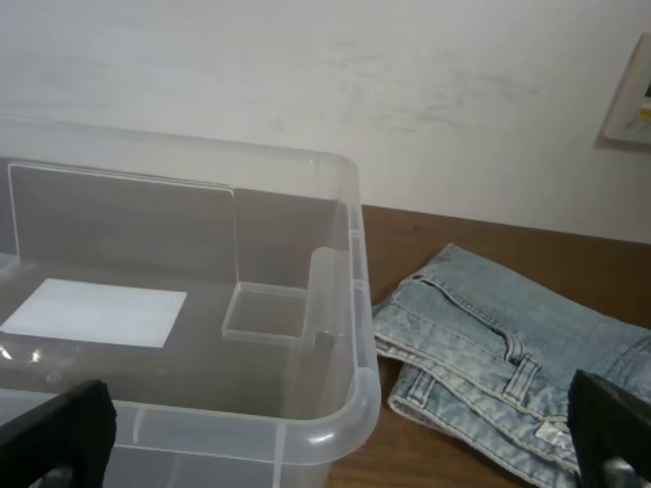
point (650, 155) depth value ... 589 mm
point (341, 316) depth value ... 221 mm
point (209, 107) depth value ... 584 mm
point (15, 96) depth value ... 587 mm
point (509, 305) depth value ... 406 mm
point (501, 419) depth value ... 283 mm
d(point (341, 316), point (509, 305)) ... 247 mm
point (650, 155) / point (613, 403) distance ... 662 mm
